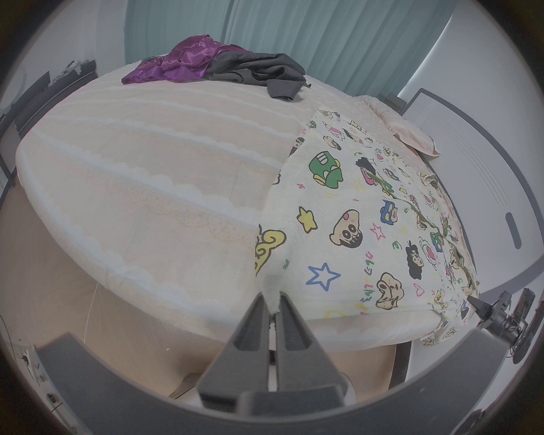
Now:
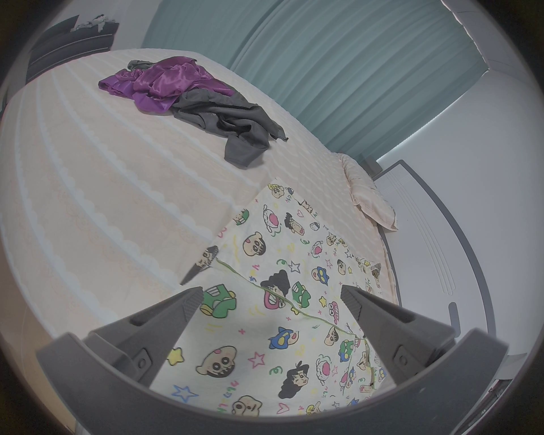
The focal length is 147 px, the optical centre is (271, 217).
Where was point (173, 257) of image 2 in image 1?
[270, 146]
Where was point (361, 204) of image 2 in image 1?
[398, 133]
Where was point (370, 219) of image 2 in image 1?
[411, 148]
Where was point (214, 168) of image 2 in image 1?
[268, 101]
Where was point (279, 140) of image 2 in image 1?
[304, 85]
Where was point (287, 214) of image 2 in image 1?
[343, 129]
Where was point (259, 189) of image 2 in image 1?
[313, 111]
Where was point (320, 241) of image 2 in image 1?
[379, 150]
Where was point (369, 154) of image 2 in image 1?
[389, 92]
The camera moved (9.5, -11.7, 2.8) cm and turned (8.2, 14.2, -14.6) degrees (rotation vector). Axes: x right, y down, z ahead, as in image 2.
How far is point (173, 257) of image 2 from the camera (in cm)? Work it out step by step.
Same point in image 1: (270, 146)
Lens distortion: too large to triangulate
Depth by eye ≈ 15.6 cm
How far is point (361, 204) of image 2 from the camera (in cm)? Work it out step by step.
Same point in image 1: (398, 133)
Lens distortion: too large to triangulate
Depth by eye ≈ 72.8 cm
